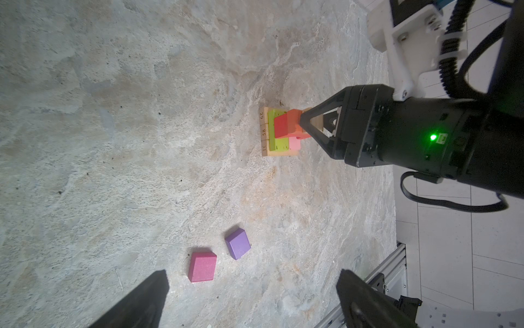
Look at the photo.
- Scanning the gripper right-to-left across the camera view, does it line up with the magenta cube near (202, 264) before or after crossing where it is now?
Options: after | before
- after
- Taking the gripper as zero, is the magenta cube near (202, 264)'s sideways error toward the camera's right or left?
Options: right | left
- left
